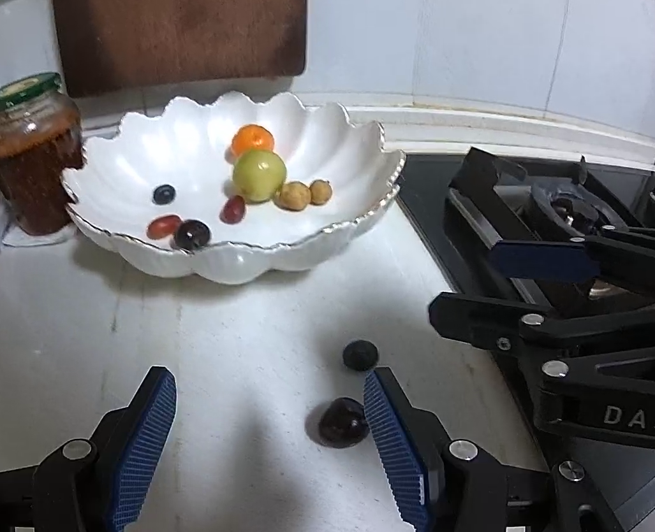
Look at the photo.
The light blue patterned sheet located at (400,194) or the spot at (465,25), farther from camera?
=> I can't find the light blue patterned sheet in this picture.
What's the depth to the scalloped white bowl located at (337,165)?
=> About 0.385 m.
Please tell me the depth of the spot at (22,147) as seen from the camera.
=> About 0.241 m.
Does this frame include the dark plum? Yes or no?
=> Yes.
